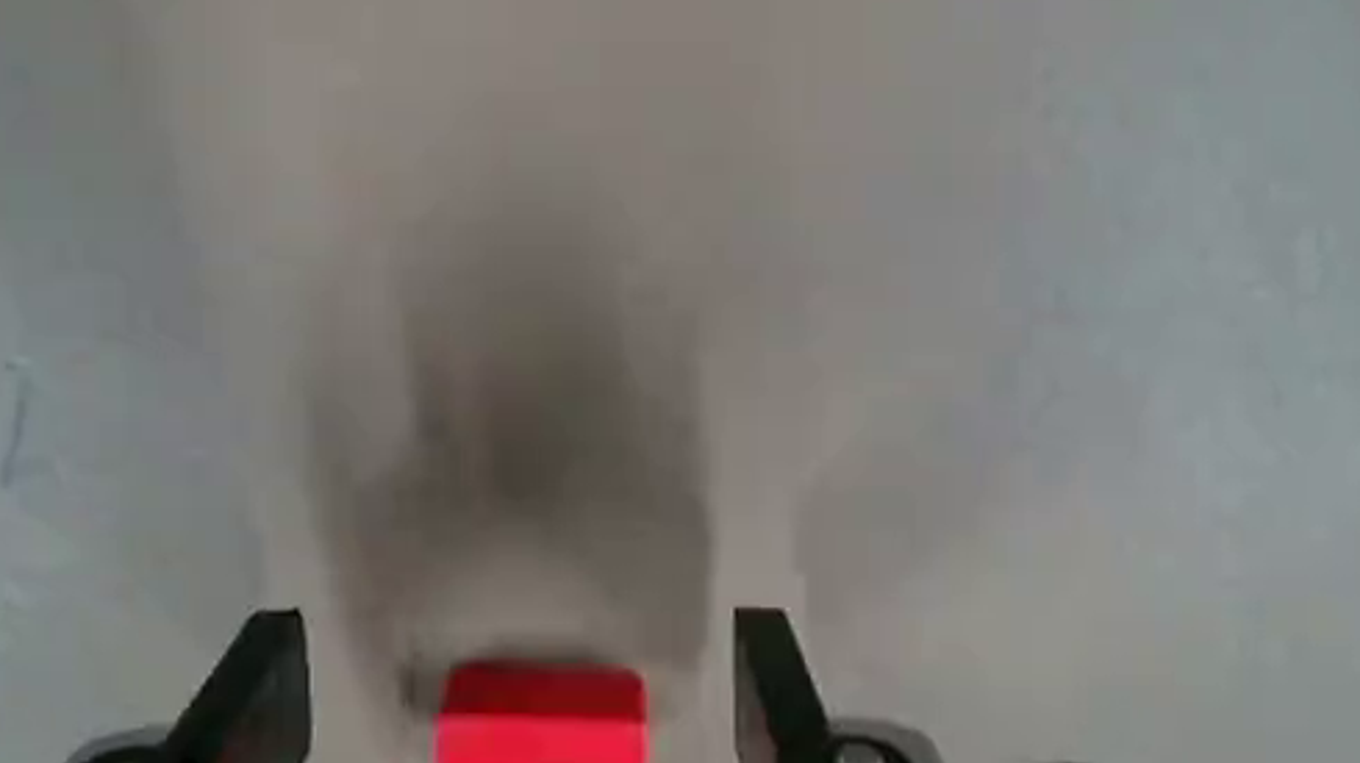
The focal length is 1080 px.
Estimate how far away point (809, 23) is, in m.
0.146
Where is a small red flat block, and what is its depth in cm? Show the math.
Pixel: (542, 722)
Endpoints: (434, 722), (648, 722)
Size in pixels = 648 - 434 = 214 px
Physical size ≈ 3.2 cm
Depth = focal length · physical size / size in pixels = 1080 · 3.2 / 214 = 16.1 cm
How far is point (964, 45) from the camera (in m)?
0.146
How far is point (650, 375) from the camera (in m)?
0.158
